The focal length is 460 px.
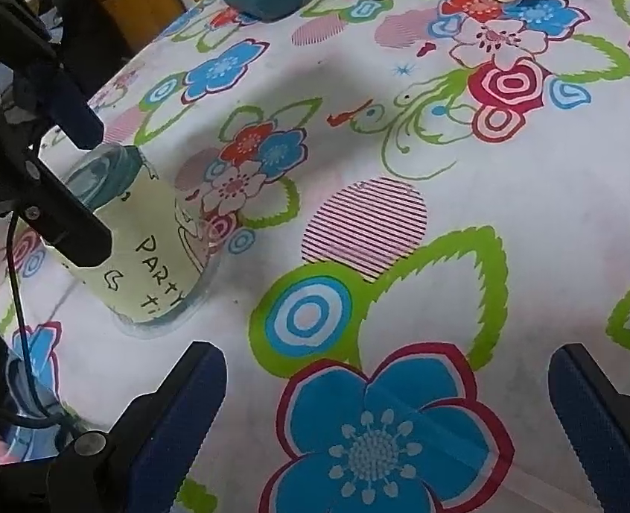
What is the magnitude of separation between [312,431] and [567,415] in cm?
9.4

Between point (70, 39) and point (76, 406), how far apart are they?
0.980m

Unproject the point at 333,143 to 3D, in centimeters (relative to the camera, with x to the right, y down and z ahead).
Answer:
(1.0, -6.4, 25.5)

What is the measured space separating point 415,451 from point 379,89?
0.214 meters

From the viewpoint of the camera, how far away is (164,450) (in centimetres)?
8.5

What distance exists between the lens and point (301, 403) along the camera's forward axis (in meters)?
0.170

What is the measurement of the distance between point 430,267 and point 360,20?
0.258 metres

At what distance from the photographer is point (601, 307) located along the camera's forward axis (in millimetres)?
143

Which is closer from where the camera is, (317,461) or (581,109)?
(317,461)

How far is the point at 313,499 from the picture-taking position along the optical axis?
0.475 feet

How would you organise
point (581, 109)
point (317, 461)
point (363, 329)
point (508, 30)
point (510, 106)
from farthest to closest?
point (508, 30) → point (510, 106) → point (581, 109) → point (363, 329) → point (317, 461)

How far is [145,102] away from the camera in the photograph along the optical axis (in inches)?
16.00

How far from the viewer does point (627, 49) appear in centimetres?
21.4

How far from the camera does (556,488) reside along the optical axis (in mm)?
116

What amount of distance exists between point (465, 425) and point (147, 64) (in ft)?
1.657

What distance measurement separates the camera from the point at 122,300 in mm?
202

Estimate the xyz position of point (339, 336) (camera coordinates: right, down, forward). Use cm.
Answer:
(0.9, 3.2, 18.1)

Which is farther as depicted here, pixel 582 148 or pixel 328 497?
pixel 582 148

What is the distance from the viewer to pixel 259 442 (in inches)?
6.53

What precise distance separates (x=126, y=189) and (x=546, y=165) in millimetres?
187

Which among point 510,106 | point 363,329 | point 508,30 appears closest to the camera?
point 363,329

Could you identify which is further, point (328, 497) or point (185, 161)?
point (185, 161)

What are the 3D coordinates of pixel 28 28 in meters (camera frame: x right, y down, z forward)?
(-0.141, -0.101, 0.166)
